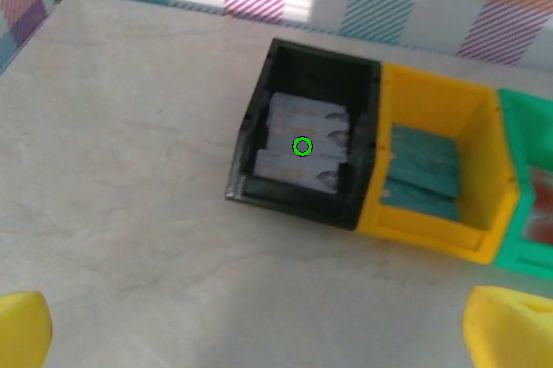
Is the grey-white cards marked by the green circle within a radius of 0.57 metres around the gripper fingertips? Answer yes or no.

Yes.

